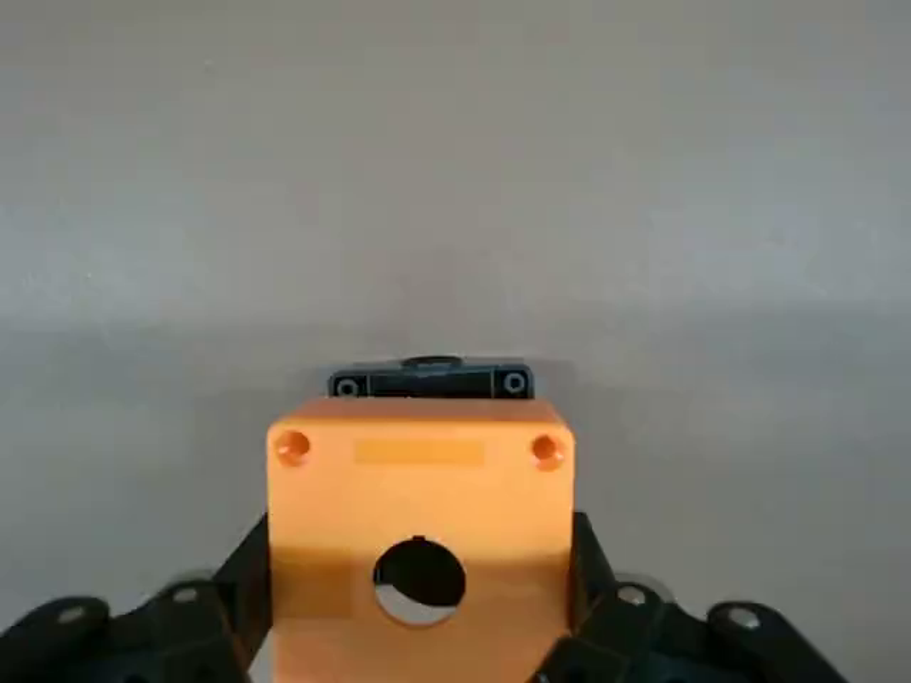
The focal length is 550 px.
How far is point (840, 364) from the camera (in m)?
0.217
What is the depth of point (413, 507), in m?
0.125
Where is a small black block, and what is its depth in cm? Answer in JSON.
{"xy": [430, 382], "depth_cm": 18.7}
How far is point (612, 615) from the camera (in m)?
0.095
